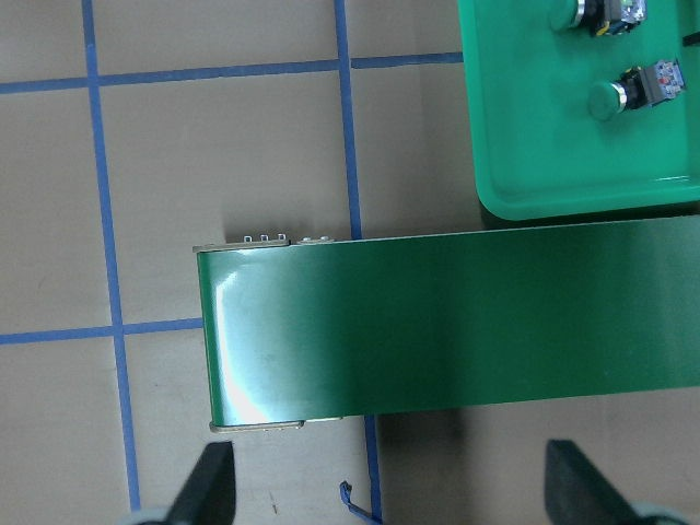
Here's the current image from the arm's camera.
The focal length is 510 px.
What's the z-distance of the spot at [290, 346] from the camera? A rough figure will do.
about 429 millimeters
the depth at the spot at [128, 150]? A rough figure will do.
about 488 millimeters
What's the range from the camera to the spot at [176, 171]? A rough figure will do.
about 490 millimeters
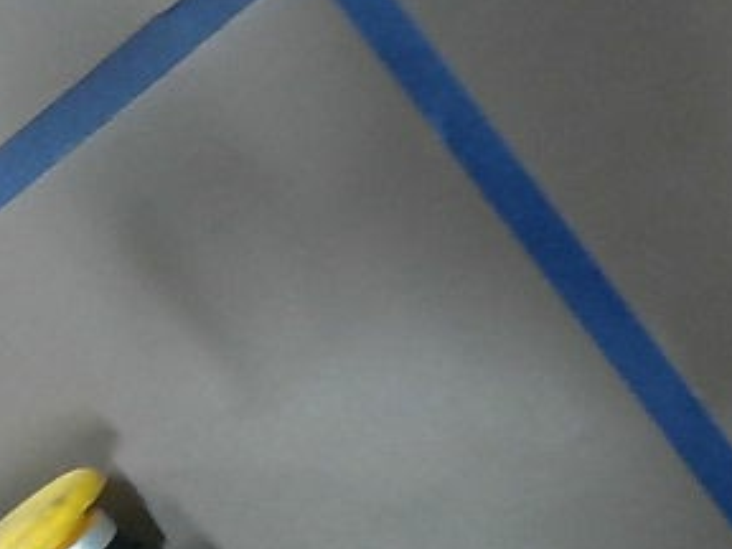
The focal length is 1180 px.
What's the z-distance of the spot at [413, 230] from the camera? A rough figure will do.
about 232 millimeters
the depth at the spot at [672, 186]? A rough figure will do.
about 225 millimeters
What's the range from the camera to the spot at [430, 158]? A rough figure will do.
about 230 millimeters
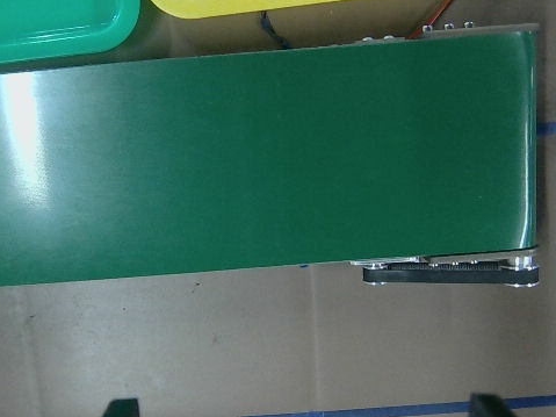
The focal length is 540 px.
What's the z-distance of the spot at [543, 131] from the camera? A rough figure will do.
about 445 millimeters
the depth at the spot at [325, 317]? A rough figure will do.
about 466 millimeters
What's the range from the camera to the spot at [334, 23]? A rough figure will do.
about 427 millimeters
